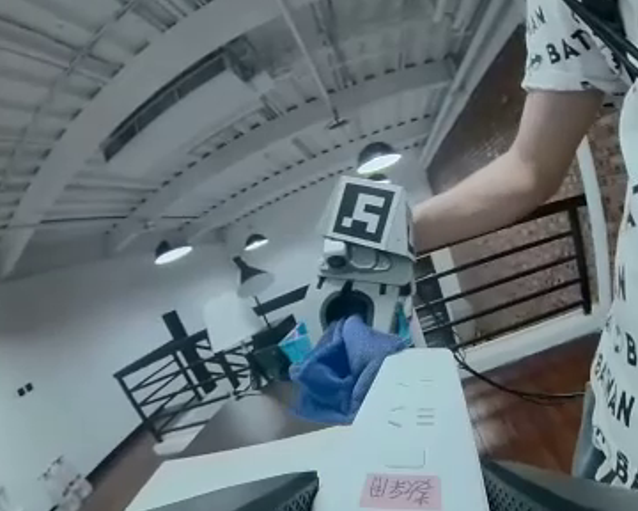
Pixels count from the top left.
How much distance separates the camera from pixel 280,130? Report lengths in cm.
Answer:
343.6 cm.
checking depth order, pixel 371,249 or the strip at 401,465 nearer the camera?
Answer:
The strip at 401,465.
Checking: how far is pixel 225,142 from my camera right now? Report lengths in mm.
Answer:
3568 mm.
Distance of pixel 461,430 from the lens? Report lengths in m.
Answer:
0.078 m.
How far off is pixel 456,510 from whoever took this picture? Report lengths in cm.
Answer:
4.4 cm.
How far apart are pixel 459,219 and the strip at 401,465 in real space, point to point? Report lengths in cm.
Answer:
31.0 cm.
